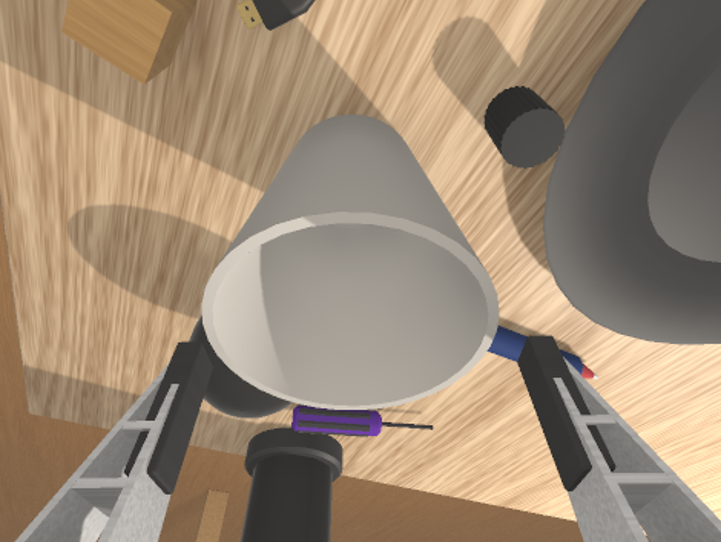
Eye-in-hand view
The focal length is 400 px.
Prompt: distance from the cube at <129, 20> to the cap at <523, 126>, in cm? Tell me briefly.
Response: Around 13.7 centimetres.

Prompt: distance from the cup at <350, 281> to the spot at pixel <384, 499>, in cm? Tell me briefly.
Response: Around 237.0 centimetres.

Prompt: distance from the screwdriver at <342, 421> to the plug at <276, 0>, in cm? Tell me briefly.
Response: Around 27.5 centimetres.

